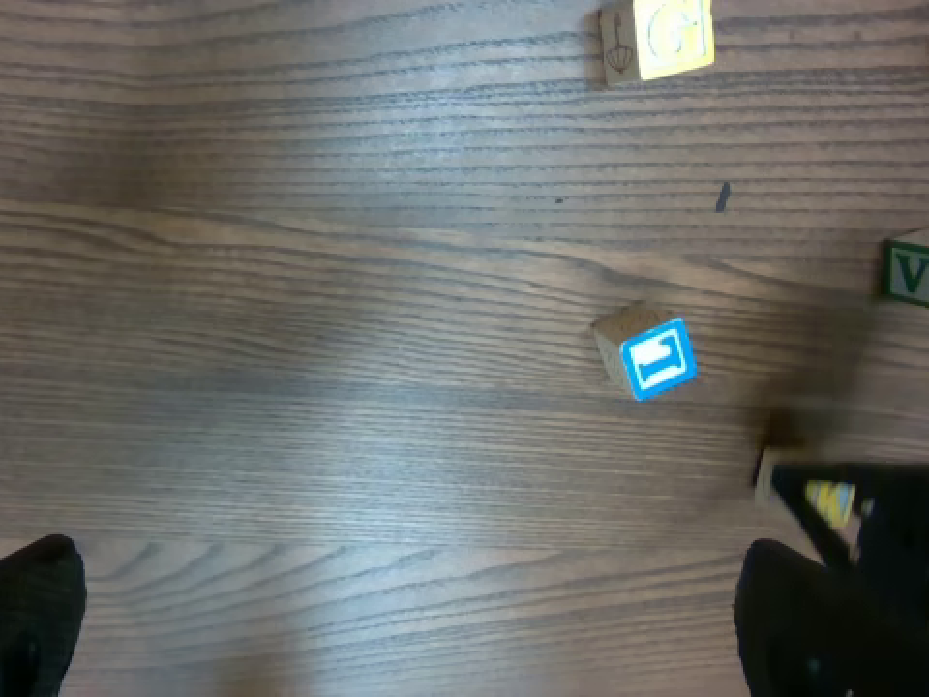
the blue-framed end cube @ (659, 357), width About 3.1 centimetres
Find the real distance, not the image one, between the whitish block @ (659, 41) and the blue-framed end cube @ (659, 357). About 12.7 centimetres
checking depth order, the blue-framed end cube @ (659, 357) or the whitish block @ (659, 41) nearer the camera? The whitish block
